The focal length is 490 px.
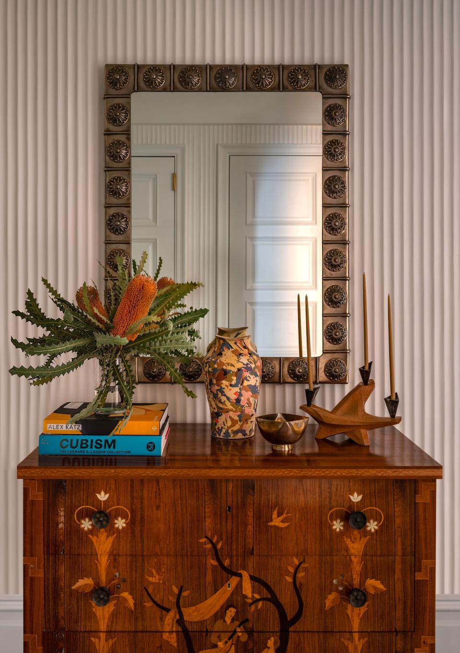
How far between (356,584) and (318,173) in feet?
4.03

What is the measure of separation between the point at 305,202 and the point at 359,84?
0.44 m

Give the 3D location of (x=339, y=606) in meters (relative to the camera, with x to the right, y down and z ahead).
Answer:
(0.28, 0.70, 1.24)

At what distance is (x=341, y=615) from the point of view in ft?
4.06

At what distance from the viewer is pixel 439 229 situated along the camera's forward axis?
1692 mm

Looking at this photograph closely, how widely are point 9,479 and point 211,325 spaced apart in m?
0.88

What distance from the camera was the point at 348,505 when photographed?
1241 millimetres

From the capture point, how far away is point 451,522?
66.7 inches

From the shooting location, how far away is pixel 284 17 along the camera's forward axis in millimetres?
1662

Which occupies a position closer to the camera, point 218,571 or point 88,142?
point 218,571

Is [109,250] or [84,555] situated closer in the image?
[84,555]

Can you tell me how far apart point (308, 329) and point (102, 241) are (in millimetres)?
771

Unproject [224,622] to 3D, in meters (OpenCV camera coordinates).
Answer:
(-0.01, 0.74, 1.23)

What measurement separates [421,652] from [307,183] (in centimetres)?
137

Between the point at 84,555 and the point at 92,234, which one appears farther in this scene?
the point at 92,234

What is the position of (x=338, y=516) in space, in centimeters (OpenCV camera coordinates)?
(27, 48, 124)

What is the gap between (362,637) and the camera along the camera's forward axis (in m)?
1.24

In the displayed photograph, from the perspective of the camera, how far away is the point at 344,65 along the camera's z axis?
1.64 m

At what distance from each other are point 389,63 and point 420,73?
0.11m

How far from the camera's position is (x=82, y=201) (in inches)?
66.1

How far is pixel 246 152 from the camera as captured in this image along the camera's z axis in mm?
1646
